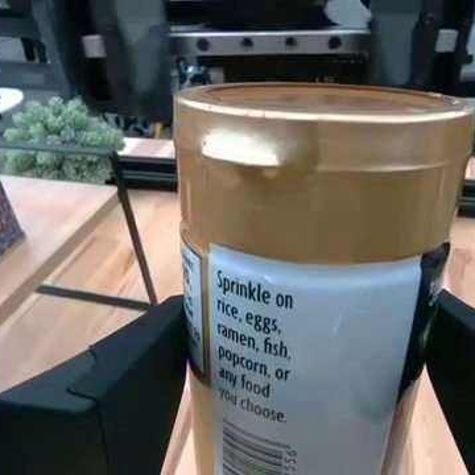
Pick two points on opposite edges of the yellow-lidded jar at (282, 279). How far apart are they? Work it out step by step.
Actual span ≈ 4.8 cm
Endpoints: (184, 279), (440, 279)
Apparent span = 440 - 184 = 256 px
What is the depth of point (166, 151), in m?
0.76
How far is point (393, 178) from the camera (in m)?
0.06
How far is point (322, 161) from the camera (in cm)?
6.1
